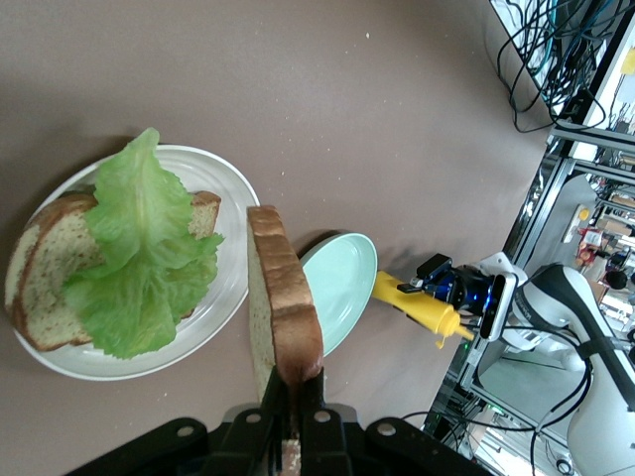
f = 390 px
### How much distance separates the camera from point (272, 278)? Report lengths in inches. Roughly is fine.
About 6 inches

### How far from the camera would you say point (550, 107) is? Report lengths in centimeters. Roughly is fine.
About 105 centimeters

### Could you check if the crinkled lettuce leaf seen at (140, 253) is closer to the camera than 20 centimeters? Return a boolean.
False

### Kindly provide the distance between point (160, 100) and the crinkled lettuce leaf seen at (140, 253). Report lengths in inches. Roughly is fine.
About 4 inches

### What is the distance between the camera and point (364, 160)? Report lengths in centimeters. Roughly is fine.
About 49 centimeters

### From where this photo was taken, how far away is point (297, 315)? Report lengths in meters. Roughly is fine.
About 0.14 meters

